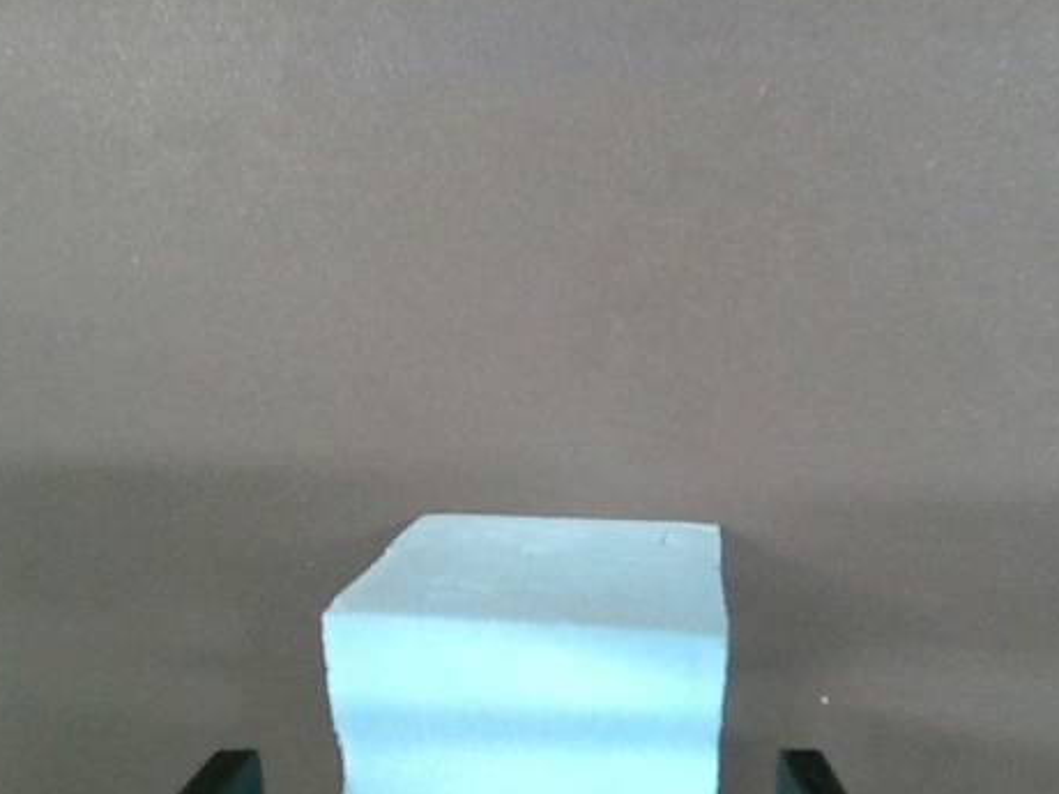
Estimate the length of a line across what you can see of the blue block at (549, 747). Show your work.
Real size ≈ 5.7 cm
Edges: (339, 740), (717, 754)
Size in pixels = √((717 − 339)² + (754 − 740)²) = 378 px
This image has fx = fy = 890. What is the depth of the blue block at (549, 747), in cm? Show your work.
Depth = focal length × real size ÷ size in pixels = 890 × 5.7 ÷ 378 = 13.4 cm
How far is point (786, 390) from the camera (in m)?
0.177
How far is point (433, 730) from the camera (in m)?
0.134
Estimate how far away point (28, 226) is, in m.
0.184
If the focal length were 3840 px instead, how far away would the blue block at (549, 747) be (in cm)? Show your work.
Depth = focal length × real size ÷ size in pixels = 3840 × 5.7 ÷ 378 = 57.9 cm
